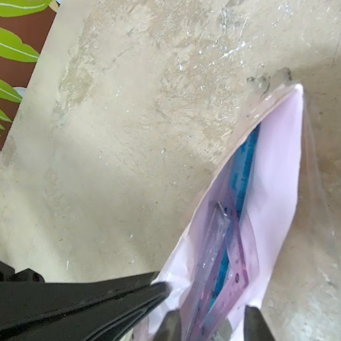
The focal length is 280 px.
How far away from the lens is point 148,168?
258 millimetres

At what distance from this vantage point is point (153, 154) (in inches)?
10.12

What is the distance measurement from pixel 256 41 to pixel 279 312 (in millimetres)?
176

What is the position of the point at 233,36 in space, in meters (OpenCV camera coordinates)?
(0.052, -0.100, 0.217)

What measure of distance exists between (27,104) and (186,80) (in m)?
0.331

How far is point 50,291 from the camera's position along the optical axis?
131 millimetres

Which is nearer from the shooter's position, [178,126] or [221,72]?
[221,72]

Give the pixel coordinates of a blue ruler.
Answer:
(245, 165)

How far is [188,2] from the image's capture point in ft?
0.855

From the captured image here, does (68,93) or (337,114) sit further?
(68,93)

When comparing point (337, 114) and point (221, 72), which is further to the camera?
point (221, 72)

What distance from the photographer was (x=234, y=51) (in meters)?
0.214

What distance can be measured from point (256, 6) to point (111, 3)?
217 millimetres

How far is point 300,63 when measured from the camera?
0.175 meters

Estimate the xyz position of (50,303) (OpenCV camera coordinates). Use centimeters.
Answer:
(-5.0, 5.3, 12.7)

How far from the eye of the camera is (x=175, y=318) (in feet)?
0.289

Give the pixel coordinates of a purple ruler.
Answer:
[223, 277]

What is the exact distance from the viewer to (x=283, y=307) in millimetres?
158

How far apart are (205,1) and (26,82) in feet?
1.343
